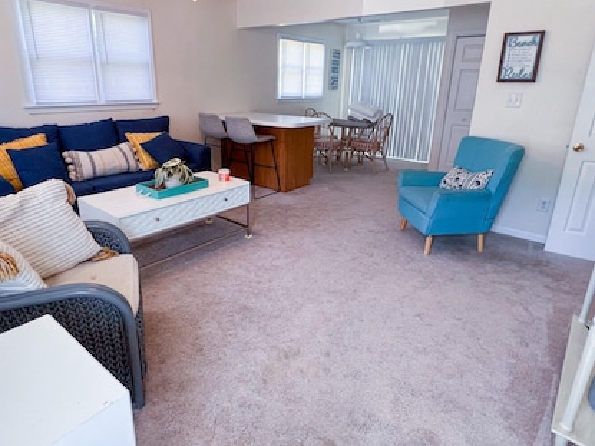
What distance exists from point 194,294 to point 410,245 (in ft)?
5.96

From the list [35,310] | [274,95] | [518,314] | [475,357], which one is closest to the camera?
[35,310]

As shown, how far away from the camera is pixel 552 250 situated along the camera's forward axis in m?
3.13

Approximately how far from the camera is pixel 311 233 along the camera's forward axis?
332 cm

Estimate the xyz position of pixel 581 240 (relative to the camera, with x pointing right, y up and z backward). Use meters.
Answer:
(2.24, -0.12, -3.01)

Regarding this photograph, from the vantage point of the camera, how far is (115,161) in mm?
3301

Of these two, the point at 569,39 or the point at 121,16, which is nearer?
the point at 569,39

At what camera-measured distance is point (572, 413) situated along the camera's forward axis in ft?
4.50

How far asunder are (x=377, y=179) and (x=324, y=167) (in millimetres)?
1044

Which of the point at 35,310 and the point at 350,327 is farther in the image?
the point at 350,327

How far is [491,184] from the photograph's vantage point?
288cm

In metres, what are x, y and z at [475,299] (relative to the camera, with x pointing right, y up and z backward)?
(1.13, -0.47, -2.43)

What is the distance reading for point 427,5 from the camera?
329 centimetres

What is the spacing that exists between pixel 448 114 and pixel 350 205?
1898 millimetres

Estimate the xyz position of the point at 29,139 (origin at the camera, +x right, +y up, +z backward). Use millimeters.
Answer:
(-2311, 726, -2977)

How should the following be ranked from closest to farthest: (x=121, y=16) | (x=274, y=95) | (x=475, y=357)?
(x=475, y=357) < (x=121, y=16) < (x=274, y=95)

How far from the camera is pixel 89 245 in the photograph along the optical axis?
1703 mm

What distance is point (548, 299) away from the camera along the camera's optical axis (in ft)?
8.07

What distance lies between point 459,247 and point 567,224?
826 mm

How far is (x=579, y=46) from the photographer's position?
277 centimetres

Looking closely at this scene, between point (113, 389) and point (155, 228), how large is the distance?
5.38 feet

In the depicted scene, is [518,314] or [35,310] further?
[518,314]

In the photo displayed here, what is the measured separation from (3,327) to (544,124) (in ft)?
12.3
